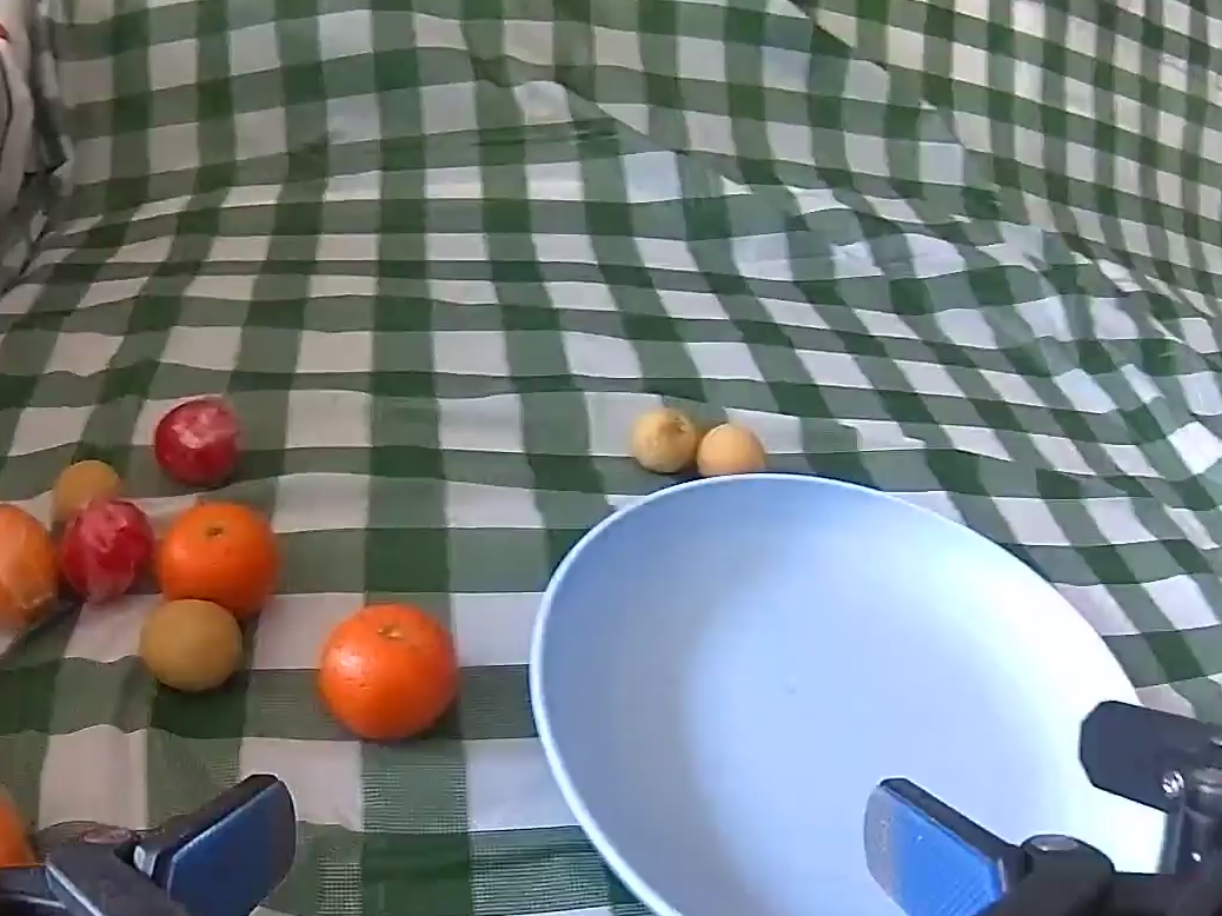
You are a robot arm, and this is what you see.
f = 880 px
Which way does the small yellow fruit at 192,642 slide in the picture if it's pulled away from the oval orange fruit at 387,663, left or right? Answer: left
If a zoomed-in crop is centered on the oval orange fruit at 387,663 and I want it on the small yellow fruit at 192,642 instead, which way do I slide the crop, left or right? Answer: left
